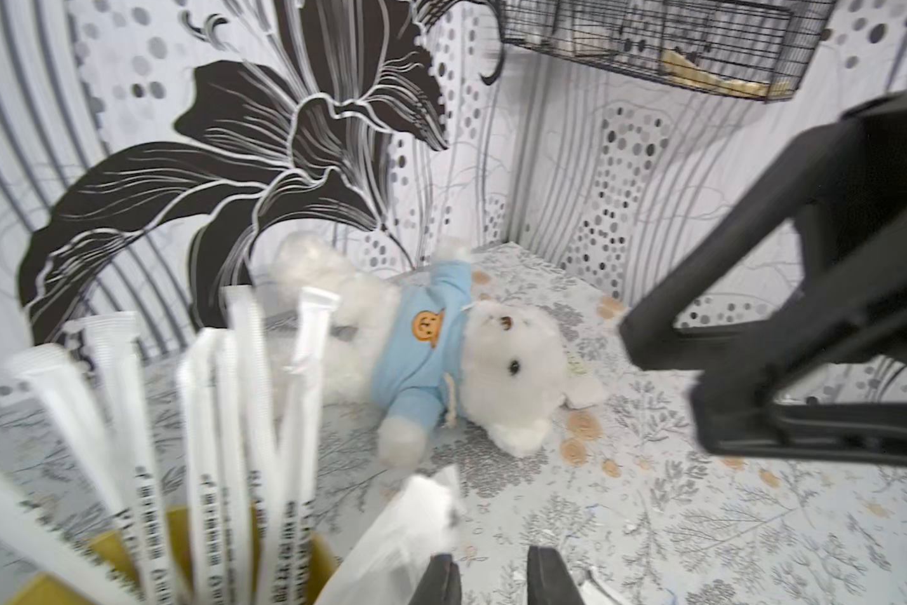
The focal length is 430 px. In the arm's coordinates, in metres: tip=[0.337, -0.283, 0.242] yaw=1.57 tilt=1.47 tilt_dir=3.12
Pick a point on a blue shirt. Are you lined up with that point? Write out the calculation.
Blue shirt: pixel (410, 358)
Where the gripper would land, going straight down: below the picture
Offset right in the picture: about -0.044 m
Offset up in the picture: about 0.264 m
Picture right, in the arm's axes = (cos(yaw), sin(yaw)) = (cos(1.57), sin(1.57)) = (0.001, 1.000)
Picture up, in the arm's axes = (-sin(yaw), cos(yaw)) = (-1.000, 0.001)
Move = offset right * picture right + offset up * picture up = -0.044 * (0.001, 1.000) + 0.264 * (-1.000, 0.001) = (-0.264, -0.044) m
New position = tip + move = (0.337, -0.283) + (-0.264, -0.044) = (0.073, -0.327) m
Distance to move = sqrt((-0.264)^2 + (-0.044)^2) = 0.268 m
Lined up (within 0.02 m)? 0.268 >= 0.02, so no
